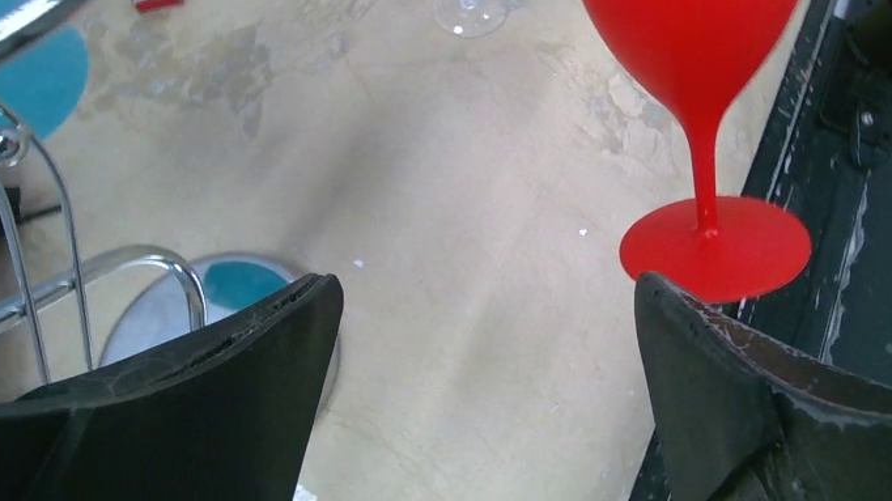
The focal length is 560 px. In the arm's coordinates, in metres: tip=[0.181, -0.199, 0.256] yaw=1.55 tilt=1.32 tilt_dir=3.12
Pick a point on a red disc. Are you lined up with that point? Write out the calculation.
Red disc: at (735, 264)
Spot straight below the gripper: (494, 406)
Offset right in the image ≈ 0.091 m
Offset up in the image ≈ 0.027 m
Image right, in the arm's axes = (cos(yaw), sin(yaw)) = (cos(1.55), sin(1.55)) = (0.021, 1.000)
Image up, in the arm's axes = (-sin(yaw), cos(yaw)) = (-1.000, 0.021)
Move = offset right · image right + offset up · image up = 0.091 · (0.021, 1.000) + 0.027 · (-1.000, 0.021) = (-0.025, 0.092) m
Target = tip + move = (0.181, -0.199) + (-0.025, 0.092) = (0.156, -0.107) m
Distance to move = √((-0.025)² + 0.092²) = 0.095 m
Lined up (within 0.02 m)? 0.095 ≥ 0.02, so no
